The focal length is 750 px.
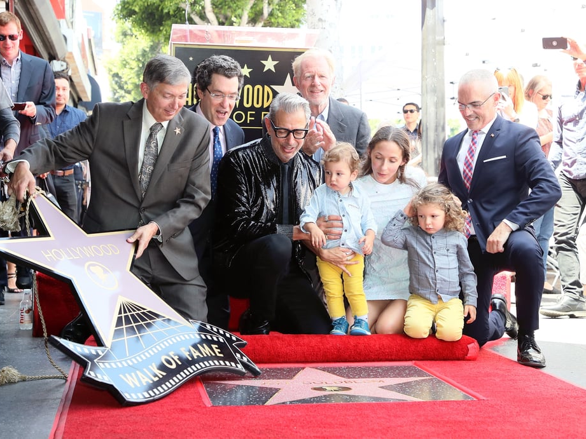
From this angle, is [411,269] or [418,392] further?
[411,269]

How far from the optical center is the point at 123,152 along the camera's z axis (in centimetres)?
381

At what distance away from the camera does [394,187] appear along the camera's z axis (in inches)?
175

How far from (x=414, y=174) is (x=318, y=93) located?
2.68 ft

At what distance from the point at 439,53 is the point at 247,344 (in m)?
5.52

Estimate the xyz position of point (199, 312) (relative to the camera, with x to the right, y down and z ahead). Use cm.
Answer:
(-48, 48, 385)

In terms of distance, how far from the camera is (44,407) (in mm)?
2973

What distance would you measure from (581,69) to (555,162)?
85cm

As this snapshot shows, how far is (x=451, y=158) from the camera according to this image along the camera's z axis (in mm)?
4514

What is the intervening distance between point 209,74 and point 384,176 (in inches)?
47.7

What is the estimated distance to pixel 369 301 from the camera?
4.34 metres

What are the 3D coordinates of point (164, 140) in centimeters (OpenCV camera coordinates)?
(-66, -41, 382)

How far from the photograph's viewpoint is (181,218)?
3684 millimetres

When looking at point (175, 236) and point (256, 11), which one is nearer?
point (175, 236)

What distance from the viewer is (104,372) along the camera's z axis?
2.92 meters

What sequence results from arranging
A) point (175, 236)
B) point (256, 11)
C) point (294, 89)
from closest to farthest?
point (175, 236), point (294, 89), point (256, 11)

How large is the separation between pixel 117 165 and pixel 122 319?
36.1 inches

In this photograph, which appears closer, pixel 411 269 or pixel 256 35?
pixel 411 269

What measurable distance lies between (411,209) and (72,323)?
1953mm

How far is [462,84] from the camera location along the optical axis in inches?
171

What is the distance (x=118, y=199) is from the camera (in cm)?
380

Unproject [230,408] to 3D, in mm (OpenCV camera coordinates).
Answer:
(-243, 737, 2904)

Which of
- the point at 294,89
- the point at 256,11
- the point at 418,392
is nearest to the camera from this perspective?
the point at 418,392
